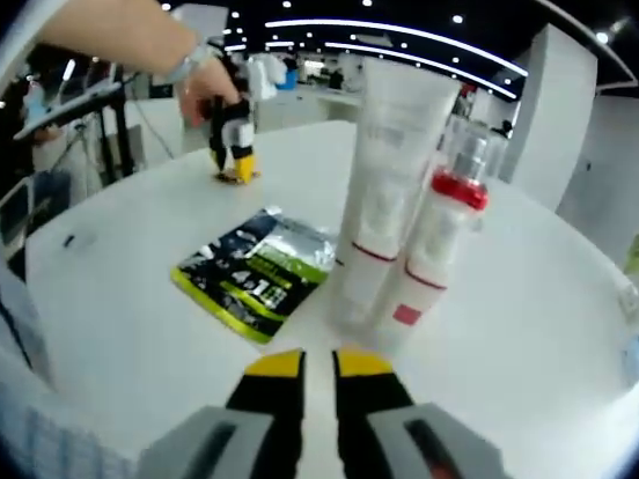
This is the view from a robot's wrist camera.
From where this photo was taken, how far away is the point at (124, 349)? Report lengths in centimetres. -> 12.9 cm
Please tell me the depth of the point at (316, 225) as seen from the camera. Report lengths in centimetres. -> 30.0 cm
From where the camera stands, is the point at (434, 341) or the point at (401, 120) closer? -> The point at (401, 120)
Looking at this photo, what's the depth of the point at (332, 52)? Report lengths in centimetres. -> 414.6 cm
